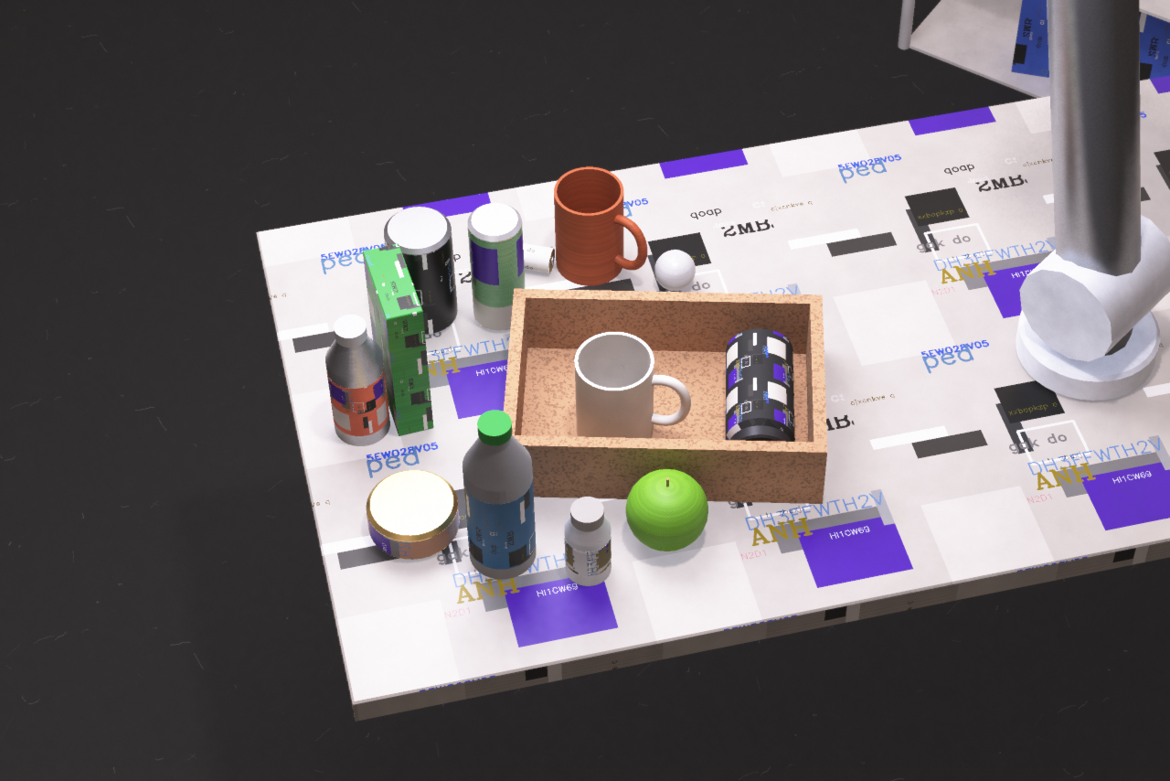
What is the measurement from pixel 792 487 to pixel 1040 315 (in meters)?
0.30

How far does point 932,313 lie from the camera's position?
7.970ft

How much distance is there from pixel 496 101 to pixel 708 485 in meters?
1.44

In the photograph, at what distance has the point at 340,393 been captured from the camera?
7.451 feet

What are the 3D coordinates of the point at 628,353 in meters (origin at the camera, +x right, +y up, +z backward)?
(0.041, 0.035, -2.296)

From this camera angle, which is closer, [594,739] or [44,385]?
[594,739]

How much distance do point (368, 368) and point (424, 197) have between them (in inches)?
47.89

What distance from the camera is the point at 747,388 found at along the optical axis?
2.28m

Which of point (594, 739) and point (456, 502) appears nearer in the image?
point (456, 502)

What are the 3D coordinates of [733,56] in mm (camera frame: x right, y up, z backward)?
(224, 503, -3636)

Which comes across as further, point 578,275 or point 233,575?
point 233,575

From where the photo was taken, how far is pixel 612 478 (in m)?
2.25

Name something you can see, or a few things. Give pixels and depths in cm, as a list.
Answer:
- jar (760,387): 227.5 cm
- bottle (499,499): 212.8 cm

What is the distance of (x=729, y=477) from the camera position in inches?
88.39

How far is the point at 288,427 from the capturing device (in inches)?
124.33

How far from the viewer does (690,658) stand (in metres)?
2.90

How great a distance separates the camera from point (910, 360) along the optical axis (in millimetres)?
2387

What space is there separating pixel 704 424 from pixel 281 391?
1011 millimetres
